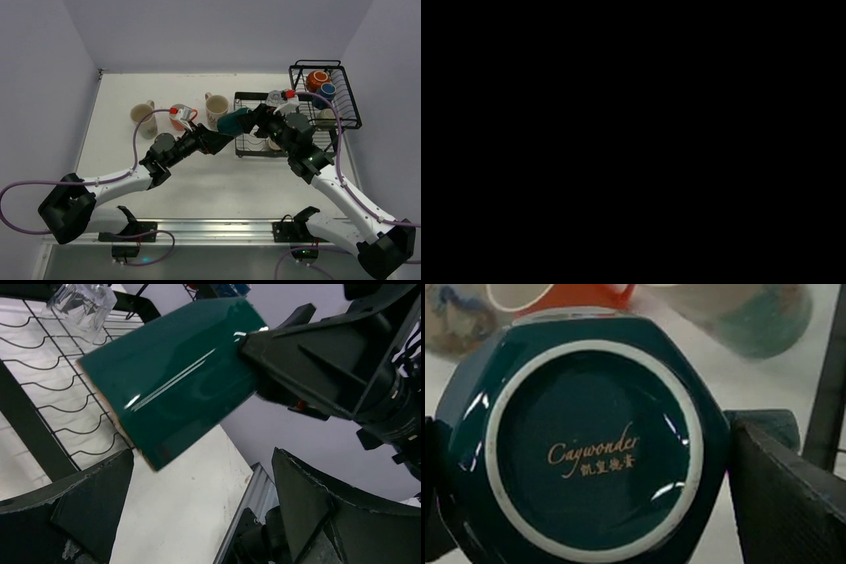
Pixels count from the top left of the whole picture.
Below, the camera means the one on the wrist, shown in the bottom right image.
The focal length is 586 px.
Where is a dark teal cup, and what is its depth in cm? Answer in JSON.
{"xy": [581, 456], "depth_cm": 12.3}
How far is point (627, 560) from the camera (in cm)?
12.1
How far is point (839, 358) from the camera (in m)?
0.347
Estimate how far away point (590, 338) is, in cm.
12.5
